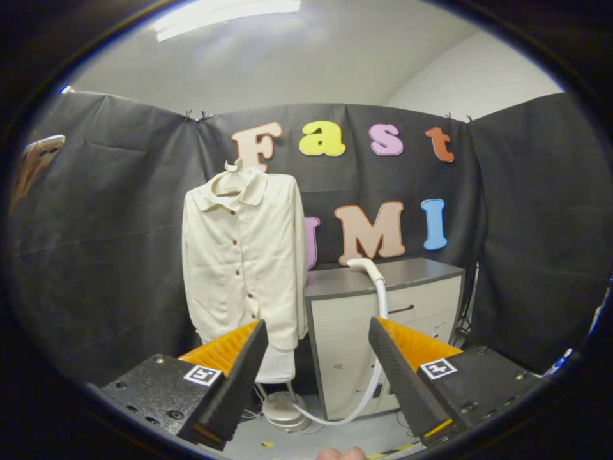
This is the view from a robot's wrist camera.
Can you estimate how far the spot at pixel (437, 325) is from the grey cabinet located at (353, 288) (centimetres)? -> 34.7 centimetres.
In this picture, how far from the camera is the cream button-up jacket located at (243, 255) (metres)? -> 0.595 metres.
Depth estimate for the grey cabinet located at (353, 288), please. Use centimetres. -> 55.8 centimetres.
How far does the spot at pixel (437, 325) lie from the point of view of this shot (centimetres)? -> 52.5 centimetres.
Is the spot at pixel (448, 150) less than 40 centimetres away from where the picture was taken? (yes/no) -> No.
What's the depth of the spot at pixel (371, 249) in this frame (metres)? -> 0.959 metres.
